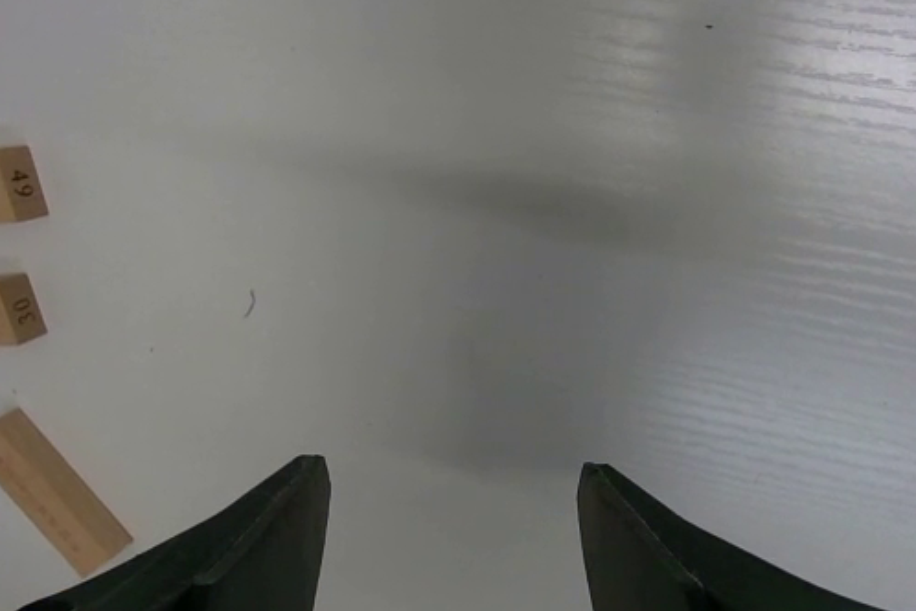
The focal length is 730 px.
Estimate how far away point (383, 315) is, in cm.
23.3
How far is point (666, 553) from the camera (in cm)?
9.3
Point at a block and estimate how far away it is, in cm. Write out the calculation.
Location: (11, 446)
Edges: (25, 513), (72, 472)
Span in pixels = √((72 - 25)² + (513 - 472)²) = 62 px
Real span ≈ 2.7 cm
Distance from the camera = focal length × real span / span in pixels = 730 × 2.7 / 62 = 31.8 cm
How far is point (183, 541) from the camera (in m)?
0.098
